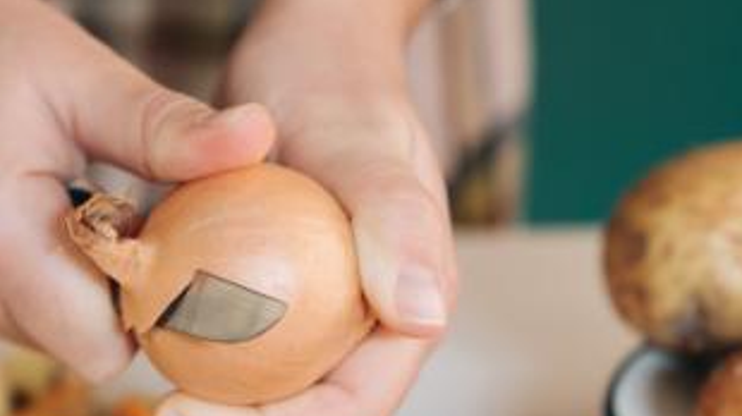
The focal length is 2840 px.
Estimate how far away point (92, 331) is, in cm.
78.8
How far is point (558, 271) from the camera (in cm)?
111.2
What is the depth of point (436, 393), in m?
0.994
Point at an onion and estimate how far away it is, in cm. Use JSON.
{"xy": [247, 254], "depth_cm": 71.6}
